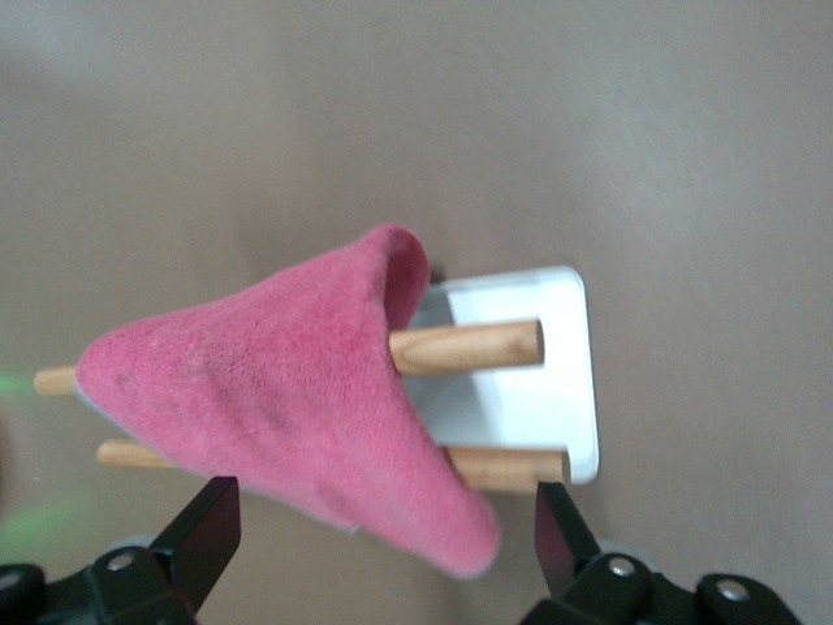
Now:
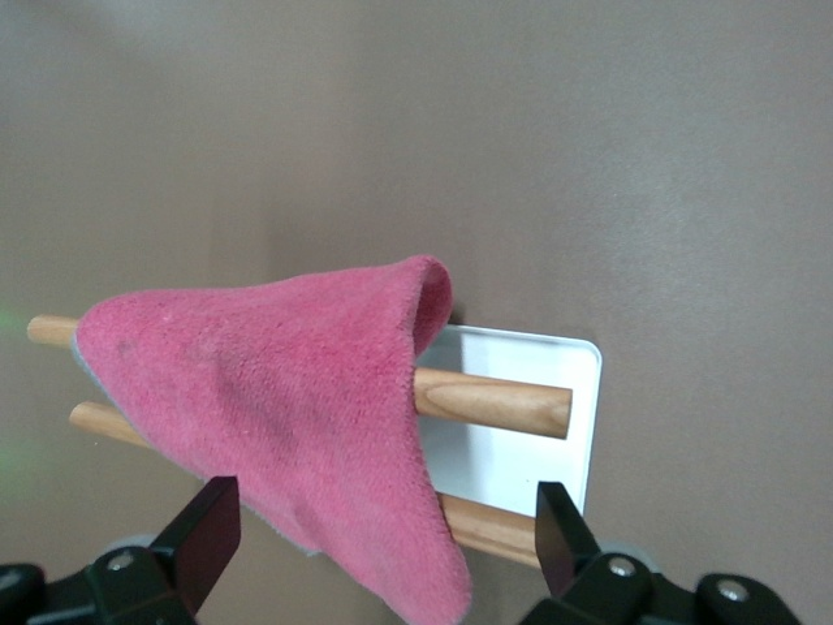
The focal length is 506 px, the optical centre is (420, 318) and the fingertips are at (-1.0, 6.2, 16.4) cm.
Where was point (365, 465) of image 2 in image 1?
[364, 435]
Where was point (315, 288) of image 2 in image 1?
[289, 281]
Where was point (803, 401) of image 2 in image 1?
[788, 279]
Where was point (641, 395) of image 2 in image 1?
[628, 306]
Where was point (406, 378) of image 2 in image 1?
[381, 344]
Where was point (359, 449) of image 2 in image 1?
[355, 422]
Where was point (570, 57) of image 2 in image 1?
out of view
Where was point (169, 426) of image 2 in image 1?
[184, 442]
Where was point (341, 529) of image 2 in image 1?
[363, 500]
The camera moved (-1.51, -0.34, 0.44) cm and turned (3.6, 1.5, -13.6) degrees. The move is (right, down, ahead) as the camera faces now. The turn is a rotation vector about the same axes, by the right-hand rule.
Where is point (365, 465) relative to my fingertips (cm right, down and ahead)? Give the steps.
In image 1: (364, 435)
Lens distortion: small
Corrected for the turn = (364, 435) rotated by (-3.6, -1.5, 13.6) degrees = (319, 451)
Disparity in x = 319 − 365 = -46 px
Pixels from centre = 319 − 420 = -101 px
Depth = (focal length × move right − pixels from centre × move ahead) / disparity = (506 × (-1.51) − (-101) × 0.44) / (-46) = (-764.06 − (-44.44)) / (-46) = -719.62 / (-46) = 15.6 cm
Right of the camera = (x − centre x) × depth / focal length = (365 − 420) × 15.6 / 506 = -1.7 cm
Down from the camera = (y − centre y) × depth / focal length = (465 − 318) × 15.6 / 506 = 4.5 cm
Offset = (right, down, depth) − fingertips = (-1.7, 4.5, 15.6) − (-1.0, 6.2, 16.4) = (-0.7, -1.7, -0.8) cm
Between the fingers? maybe
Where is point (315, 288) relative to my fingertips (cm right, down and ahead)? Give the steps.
In image 1: (289, 281)
Lens distortion: small
Corrected for the turn = (289, 281) rotated by (-3.6, -1.5, 13.6) degrees = (284, 281)
Disparity in x = 284 − 315 = -31 px
Pixels from centre = 284 − 420 = -136 px
Depth = (focal length × move right − pixels from centre × move ahead) / disparity = (506 × (-1.51) − (-136) × 0.44) / (-31) = (-764.06 − (-59.84)) / (-31) = -704.22 / (-31) = 22.7 cm
Right of the camera = (x − centre x) × depth / focal length = (315 − 420) × 22.7 / 506 = -4.7 cm
Down from the camera = (y − centre y) × depth / focal length = (288 − 318) × 22.7 / 506 = -1.3 cm
Offset = (right, down, depth) − fingertips = (-4.7, -1.3, 22.7) − (-1.0, 6.2, 16.4) = (-3.7, -7.5, 6.3) cm
Between the fingers? no
